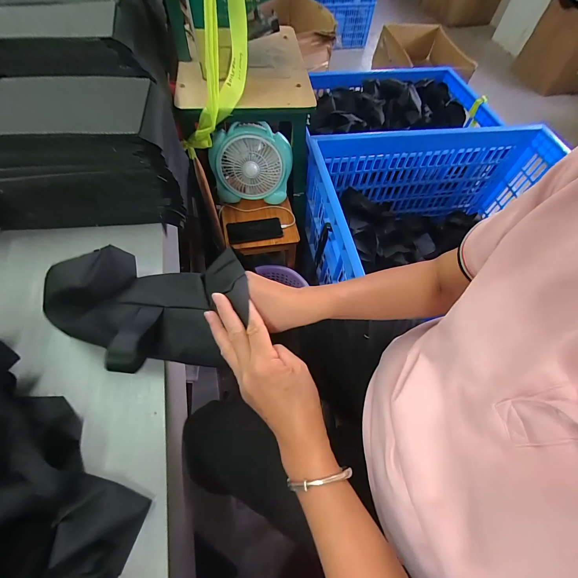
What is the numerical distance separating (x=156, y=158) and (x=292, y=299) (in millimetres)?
298

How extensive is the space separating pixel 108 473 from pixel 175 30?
3.264ft

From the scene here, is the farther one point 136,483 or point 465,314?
point 136,483

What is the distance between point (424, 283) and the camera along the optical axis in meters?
0.386

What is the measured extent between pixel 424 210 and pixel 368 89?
1.927ft

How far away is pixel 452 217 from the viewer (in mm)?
1263

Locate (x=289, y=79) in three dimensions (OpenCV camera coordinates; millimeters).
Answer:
(1, -548, 786)

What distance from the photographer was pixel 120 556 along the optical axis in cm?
30.2

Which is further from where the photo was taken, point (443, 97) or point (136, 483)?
point (443, 97)

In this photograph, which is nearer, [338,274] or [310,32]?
[338,274]

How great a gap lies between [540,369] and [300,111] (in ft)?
2.413

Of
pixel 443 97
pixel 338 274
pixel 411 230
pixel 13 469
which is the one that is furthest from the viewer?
pixel 443 97

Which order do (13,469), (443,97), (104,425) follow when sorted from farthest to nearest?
(443,97)
(104,425)
(13,469)

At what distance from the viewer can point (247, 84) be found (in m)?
0.768

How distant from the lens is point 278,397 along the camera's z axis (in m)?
0.281

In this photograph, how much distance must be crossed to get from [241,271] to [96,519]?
0.289 m

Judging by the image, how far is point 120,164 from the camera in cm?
43.1

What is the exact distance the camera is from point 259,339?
30.2 cm

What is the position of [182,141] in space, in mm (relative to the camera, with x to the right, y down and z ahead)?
(-275, -381, 776)

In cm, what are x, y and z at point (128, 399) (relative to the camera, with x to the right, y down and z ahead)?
(-20.3, 14.0, 38.1)

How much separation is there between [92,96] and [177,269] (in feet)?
1.039

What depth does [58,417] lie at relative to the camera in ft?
1.154

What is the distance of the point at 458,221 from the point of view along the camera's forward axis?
1.254m
